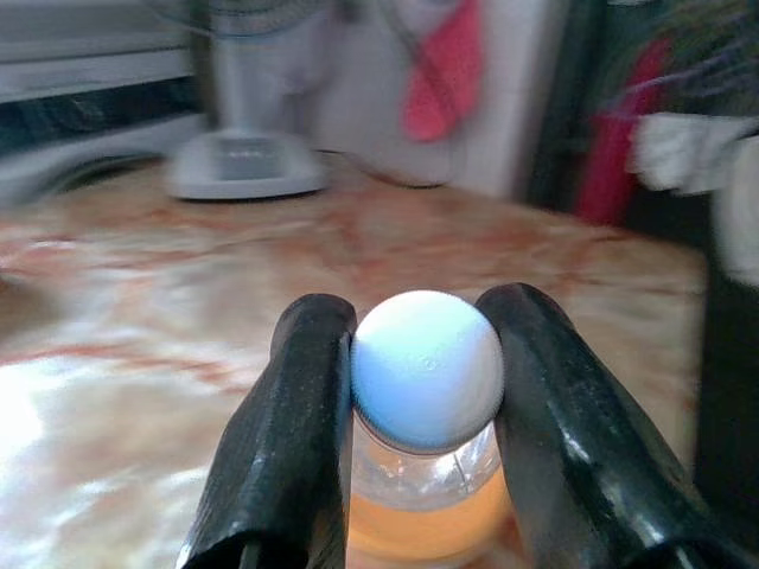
**Question:** How wide should I open the fingers to get around the white cap?
**Answer:** 2.6 centimetres, roughly.

